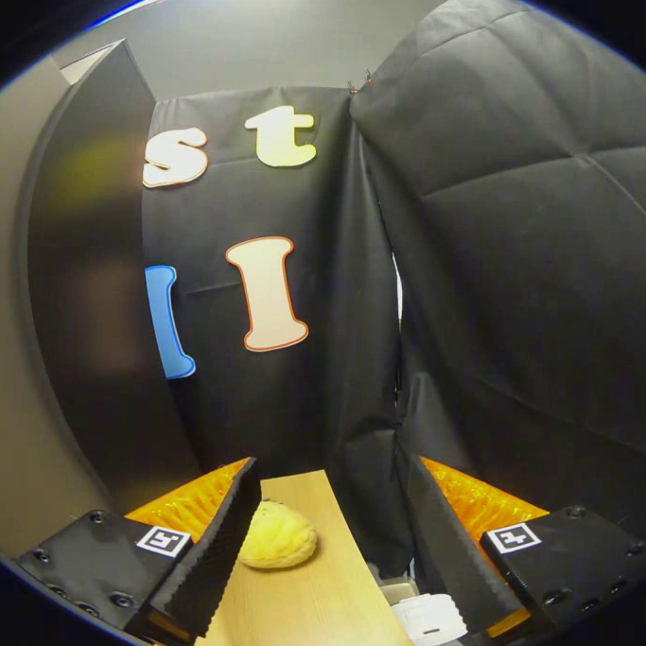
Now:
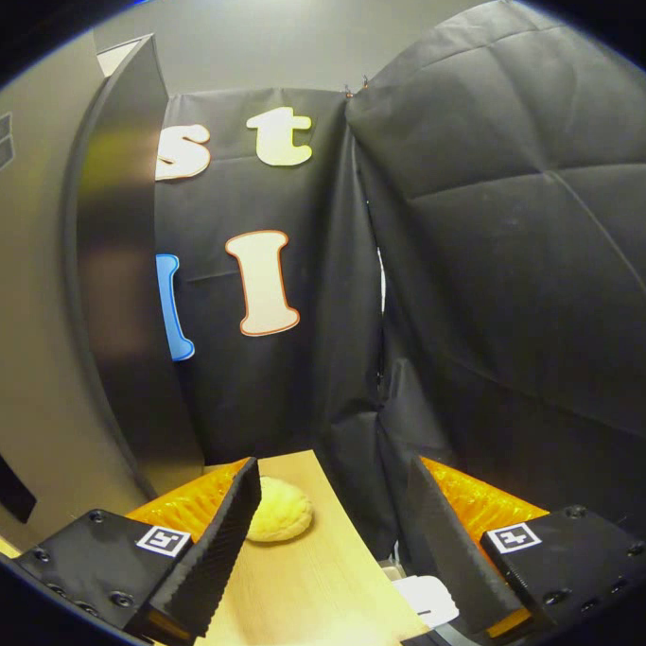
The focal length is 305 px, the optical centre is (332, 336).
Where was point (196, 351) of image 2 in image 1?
[197, 368]
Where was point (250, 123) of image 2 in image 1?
[248, 124]
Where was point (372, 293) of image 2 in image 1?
[387, 301]
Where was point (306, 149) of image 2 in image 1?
[310, 149]
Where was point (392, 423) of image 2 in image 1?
[411, 441]
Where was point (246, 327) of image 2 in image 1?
[250, 342]
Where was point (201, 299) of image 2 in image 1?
[202, 312]
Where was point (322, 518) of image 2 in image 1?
[327, 545]
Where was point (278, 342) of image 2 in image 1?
[286, 357]
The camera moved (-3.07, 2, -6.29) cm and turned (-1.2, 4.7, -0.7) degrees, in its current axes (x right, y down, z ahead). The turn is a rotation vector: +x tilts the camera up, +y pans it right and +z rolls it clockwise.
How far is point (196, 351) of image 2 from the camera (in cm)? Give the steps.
Match in image 1: (197, 368)
Lens distortion: too large to triangulate
Estimated depth ~ 68.4 cm
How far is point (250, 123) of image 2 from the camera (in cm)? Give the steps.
Match in image 1: (248, 124)
Lens distortion: too large to triangulate
Estimated depth ~ 62.9 cm
